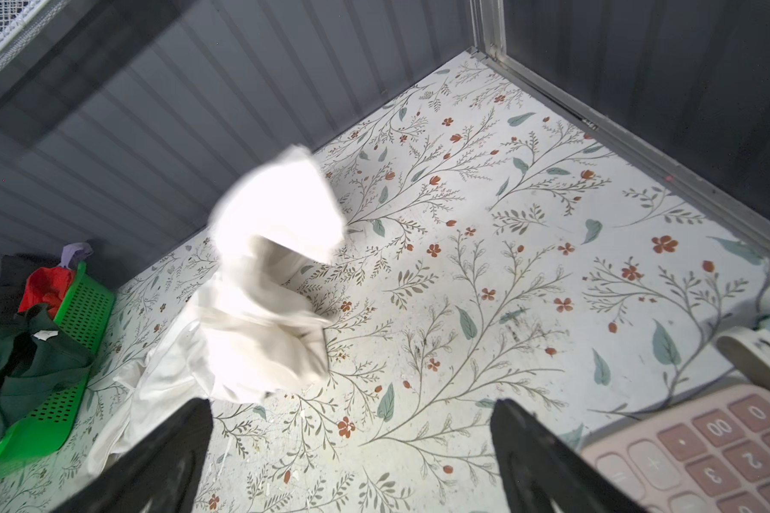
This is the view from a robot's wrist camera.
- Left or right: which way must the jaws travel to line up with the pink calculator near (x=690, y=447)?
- Right, as far as I can tell.
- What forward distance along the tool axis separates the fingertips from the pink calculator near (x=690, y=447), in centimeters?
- 4.5 centimeters or so.
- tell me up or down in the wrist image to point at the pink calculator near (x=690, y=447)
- Go down to aim at the pink calculator near (x=690, y=447).
